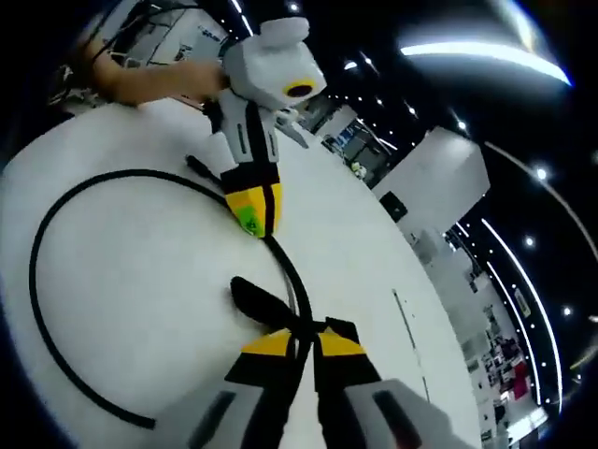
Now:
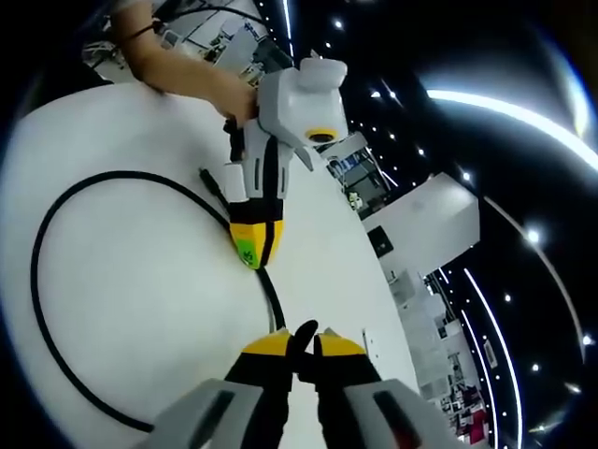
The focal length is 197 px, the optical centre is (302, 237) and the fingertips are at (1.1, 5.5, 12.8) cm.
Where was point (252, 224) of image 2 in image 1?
[247, 189]
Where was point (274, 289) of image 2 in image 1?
[287, 257]
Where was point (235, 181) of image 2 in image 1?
[221, 150]
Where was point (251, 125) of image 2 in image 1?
[225, 95]
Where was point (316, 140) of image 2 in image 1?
[295, 95]
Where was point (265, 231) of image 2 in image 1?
[264, 196]
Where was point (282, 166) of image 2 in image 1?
[268, 131]
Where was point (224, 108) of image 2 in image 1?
[196, 93]
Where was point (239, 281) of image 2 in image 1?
[245, 251]
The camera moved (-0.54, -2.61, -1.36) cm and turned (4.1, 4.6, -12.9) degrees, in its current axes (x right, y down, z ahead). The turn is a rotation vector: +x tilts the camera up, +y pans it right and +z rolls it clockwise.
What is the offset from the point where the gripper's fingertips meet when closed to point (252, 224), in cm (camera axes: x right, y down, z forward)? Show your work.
Match in image 1: (247, 189)
Lens distortion: small
With the camera's turn undone = (247, 189) rotated by (-4.1, -4.6, 12.9) degrees = (242, 190)
Parallax in y = 190 - 224 = -34 px
Pixels from centre = 190 - 237 = -47 px
Depth = (focal length × move down - pixels from centre × move ahead) / parallax = (197 × (-2.61) - (-47) × (-1.36)) / (-34) = (-514.17 - 63.92) / (-34) = -578.09 / (-34) = 17.0 cm
Right of the camera = (x - centre x) × depth / focal length = (252 - 302) × 17.0 / 197 = -4.3 cm
Down from the camera = (y - centre y) × depth / focal length = (224 - 237) × 17.0 / 197 = -1.1 cm
Offset = (right, down, depth) - fingertips = (-4.3, -1.1, 17.0) - (1.1, 5.5, 12.8) = (-5.4, -6.6, 4.2) cm
Between the fingers? no
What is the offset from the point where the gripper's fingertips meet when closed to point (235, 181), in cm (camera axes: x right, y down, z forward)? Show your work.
Match in image 1: (221, 150)
Lens distortion: too large to triangulate
Estimated depth ≈ 15.0 cm
Right of the camera ≈ -5.4 cm
Down from the camera ≈ -4.6 cm
Offset = (right, down, depth) - fingertips = (-5.4, -4.6, 15.0) - (1.1, 5.5, 12.8) = (-6.5, -10.1, 2.2) cm
Between the fingers? no
